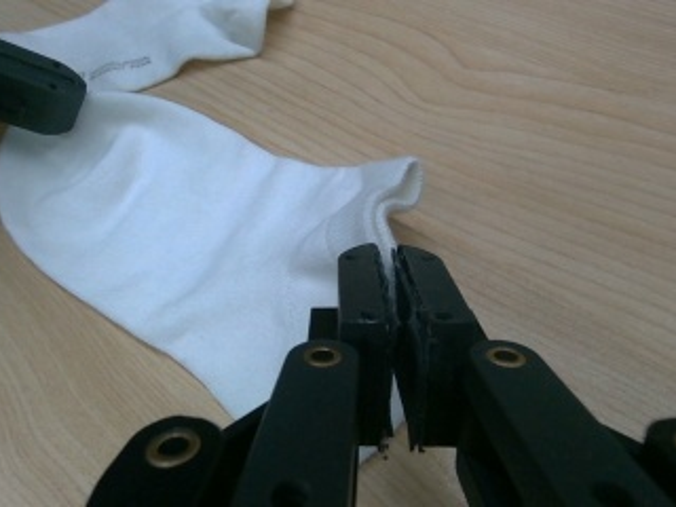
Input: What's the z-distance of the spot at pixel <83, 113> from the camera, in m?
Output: 0.187m
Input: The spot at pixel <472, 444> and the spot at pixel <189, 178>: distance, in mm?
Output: 140mm
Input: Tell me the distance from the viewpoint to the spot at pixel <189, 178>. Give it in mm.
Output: 172mm
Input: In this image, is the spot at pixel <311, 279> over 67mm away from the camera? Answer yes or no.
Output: yes
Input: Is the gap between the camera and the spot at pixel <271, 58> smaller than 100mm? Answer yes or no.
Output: no
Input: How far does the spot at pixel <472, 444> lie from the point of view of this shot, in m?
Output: 0.069m
